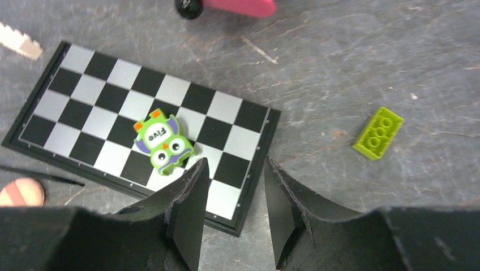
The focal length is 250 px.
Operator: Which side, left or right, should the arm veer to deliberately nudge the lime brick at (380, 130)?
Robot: right
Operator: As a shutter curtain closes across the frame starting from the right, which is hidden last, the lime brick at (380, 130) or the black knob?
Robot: the black knob
